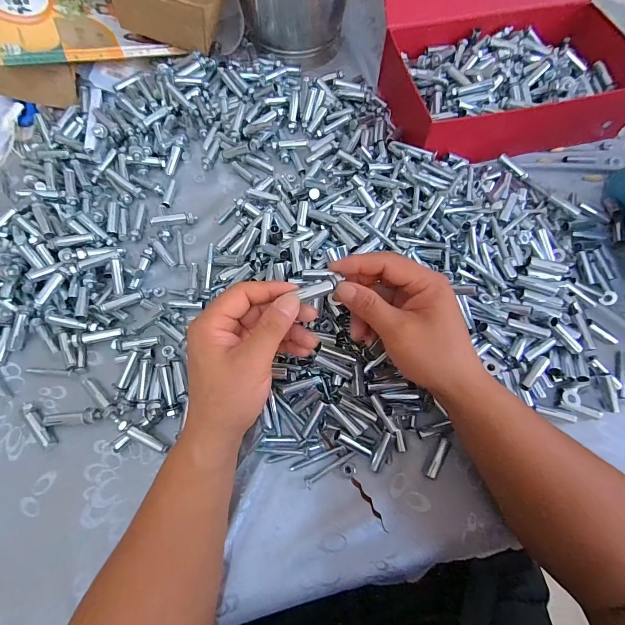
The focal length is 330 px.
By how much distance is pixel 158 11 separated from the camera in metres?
0.448

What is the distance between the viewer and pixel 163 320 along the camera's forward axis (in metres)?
0.366

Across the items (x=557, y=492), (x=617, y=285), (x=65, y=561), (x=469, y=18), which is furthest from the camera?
(x=469, y=18)

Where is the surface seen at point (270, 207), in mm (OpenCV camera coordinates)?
(-50, -125, 394)

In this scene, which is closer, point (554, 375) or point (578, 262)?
point (554, 375)

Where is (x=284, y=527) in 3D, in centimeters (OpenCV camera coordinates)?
(-2.5, 19.4, 30.0)

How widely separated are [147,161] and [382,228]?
1.053 ft

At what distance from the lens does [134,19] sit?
1.513 feet

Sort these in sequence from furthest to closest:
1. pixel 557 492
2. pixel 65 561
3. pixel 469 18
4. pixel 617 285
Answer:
pixel 469 18
pixel 617 285
pixel 65 561
pixel 557 492

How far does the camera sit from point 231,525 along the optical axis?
0.299 m

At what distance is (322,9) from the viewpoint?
18.83 inches

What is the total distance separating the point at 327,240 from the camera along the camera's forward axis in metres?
0.364

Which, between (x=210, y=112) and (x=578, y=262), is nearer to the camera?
(x=578, y=262)

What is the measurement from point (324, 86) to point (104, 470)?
542 mm

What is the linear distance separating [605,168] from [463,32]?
0.270 m

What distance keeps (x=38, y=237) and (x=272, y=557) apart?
1.375ft

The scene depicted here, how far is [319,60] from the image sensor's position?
531 mm

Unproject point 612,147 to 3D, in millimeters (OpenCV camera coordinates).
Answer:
(419, -231, 465)

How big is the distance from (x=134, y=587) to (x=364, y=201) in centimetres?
38.5

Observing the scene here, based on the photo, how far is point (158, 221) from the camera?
0.403m

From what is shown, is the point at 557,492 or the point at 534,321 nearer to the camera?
the point at 557,492

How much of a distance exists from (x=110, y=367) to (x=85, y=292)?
0.091 meters

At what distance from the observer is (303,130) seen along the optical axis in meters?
0.472
